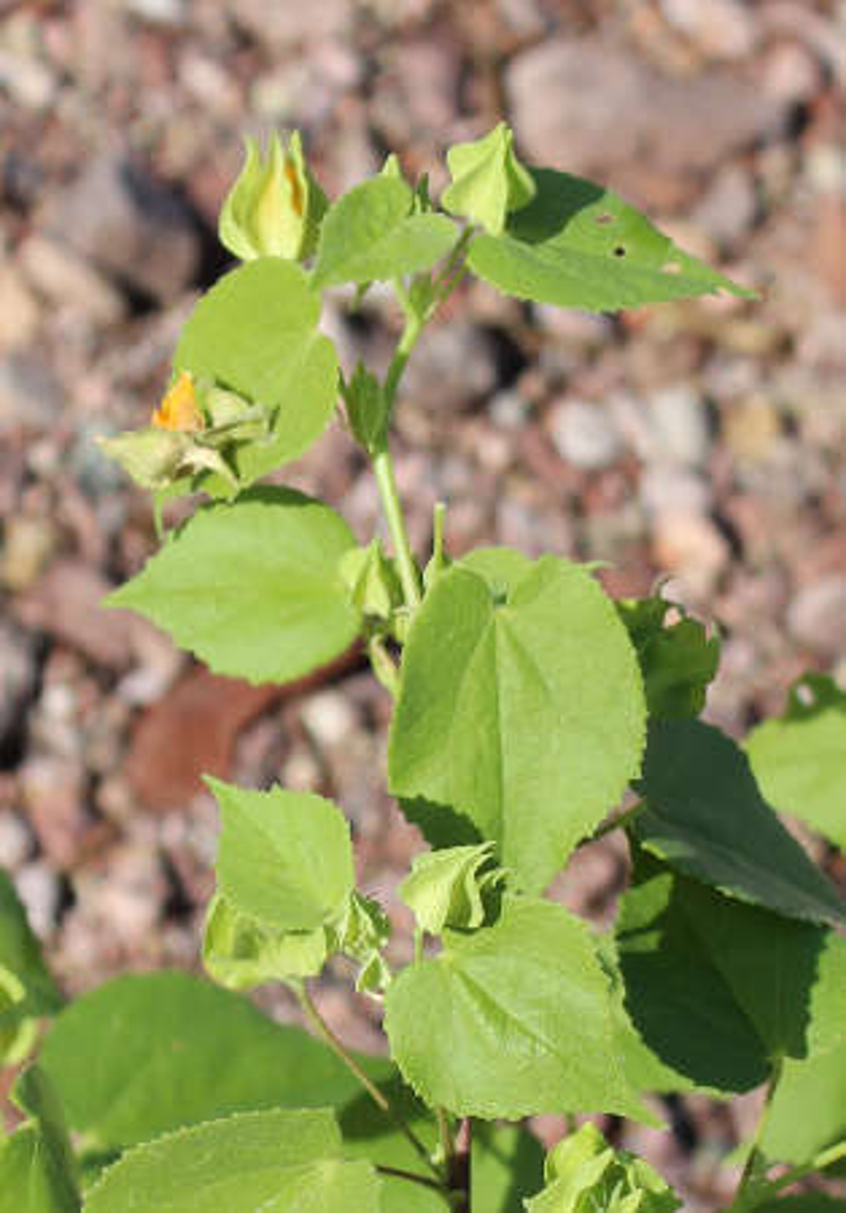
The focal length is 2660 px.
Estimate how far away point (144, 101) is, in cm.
82.9
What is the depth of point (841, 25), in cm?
87.1
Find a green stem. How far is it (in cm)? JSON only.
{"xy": [362, 1076], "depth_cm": 38.5}
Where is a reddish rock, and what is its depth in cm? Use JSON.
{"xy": [200, 731], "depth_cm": 67.8}
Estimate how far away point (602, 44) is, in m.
0.850
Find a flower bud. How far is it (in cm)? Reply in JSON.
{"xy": [273, 206], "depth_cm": 38.1}
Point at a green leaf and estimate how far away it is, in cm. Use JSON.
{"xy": [181, 1060], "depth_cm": 44.3}
